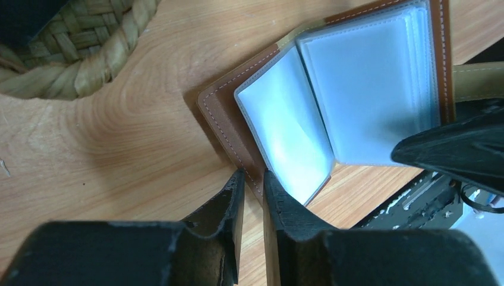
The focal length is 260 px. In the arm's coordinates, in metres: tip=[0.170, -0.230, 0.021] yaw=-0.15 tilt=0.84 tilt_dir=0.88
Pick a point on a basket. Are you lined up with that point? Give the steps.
Basket: pixel (72, 77)
Where the gripper would land if it went straight down: (247, 171)
Error right in the image: about -0.077 m
Error up in the image: about 0.050 m
Image right, in the arm's axes = (cos(yaw), sin(yaw)) = (cos(-0.15), sin(-0.15)) = (0.989, -0.149)
Image up, in the arm's axes = (-sin(yaw), cos(yaw)) = (0.149, 0.989)
Move = error right * image right + error up * image up = -0.077 * (0.989, -0.149) + 0.050 * (0.149, 0.989) = (-0.069, 0.061) m
Target = tip + move = (0.170, -0.230) + (-0.069, 0.061) = (0.101, -0.169) m
Length of the move = sqrt((-0.069)^2 + 0.061^2) = 0.092 m
Lined up (within 0.02 m)? 0.092 >= 0.02, so no
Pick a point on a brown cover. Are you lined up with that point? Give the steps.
Brown cover: pixel (217, 105)
Where the gripper would land if it went straight down: (247, 171)
Error right in the image: about -0.018 m
Error up in the image: about 0.040 m
Image right, in the arm's axes = (cos(yaw), sin(yaw)) = (cos(-0.15), sin(-0.15)) = (0.989, -0.149)
Image up, in the arm's axes = (-sin(yaw), cos(yaw)) = (0.149, 0.989)
Move = error right * image right + error up * image up = -0.018 * (0.989, -0.149) + 0.040 * (0.149, 0.989) = (-0.012, 0.042) m
Target = tip + move = (0.170, -0.230) + (-0.012, 0.042) = (0.158, -0.188) m
Length of the move = sqrt((-0.012)^2 + 0.042^2) = 0.044 m
Lined up (within 0.02 m)? 0.044 >= 0.02, so no
